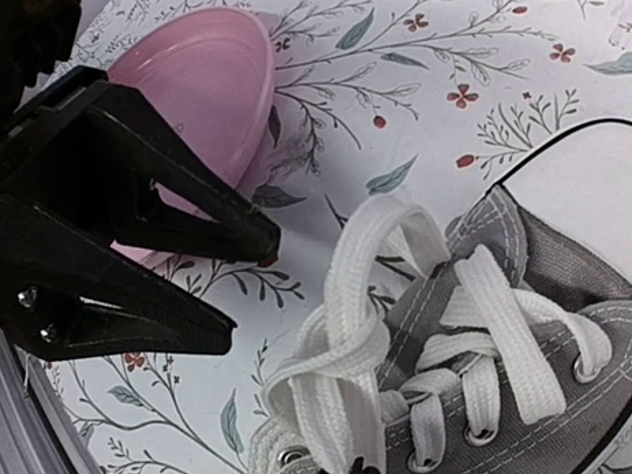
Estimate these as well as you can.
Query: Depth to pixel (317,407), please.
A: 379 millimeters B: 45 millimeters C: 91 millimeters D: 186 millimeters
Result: C
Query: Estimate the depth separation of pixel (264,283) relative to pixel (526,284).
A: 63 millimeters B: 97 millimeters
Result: B
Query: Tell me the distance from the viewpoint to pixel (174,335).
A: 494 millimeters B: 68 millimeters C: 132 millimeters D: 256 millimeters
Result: C
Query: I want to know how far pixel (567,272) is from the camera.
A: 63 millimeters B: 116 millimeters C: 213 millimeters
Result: B
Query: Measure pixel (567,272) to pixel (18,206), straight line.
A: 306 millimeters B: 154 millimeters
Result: B
